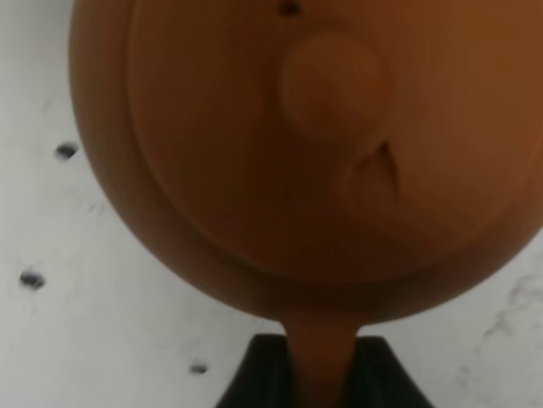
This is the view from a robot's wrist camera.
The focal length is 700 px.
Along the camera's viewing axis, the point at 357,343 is 0.111 m out.
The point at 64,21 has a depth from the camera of 0.266 m.
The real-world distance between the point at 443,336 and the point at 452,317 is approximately 0.008 m.
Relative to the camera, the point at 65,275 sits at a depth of 0.291 m.
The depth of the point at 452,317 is 0.243 m.
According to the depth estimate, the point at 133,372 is 0.290 m from the camera.
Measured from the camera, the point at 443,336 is 0.245 m away.
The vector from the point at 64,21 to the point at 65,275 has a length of 0.100 m.
